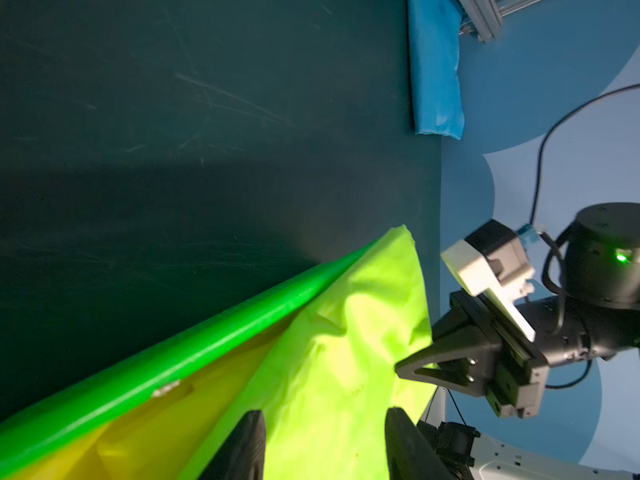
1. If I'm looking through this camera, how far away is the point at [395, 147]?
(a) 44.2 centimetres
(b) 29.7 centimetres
(a) 44.2 centimetres
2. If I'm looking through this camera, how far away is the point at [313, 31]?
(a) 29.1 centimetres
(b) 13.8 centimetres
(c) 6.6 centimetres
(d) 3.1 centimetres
(a) 29.1 centimetres
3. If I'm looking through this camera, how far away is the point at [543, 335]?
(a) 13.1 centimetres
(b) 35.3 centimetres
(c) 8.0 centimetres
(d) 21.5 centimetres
(d) 21.5 centimetres
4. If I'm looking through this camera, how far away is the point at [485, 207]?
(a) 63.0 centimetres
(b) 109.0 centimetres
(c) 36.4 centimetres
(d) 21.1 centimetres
(a) 63.0 centimetres
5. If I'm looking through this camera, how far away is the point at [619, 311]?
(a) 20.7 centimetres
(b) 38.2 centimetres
(a) 20.7 centimetres
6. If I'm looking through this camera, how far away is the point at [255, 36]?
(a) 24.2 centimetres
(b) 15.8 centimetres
(a) 24.2 centimetres
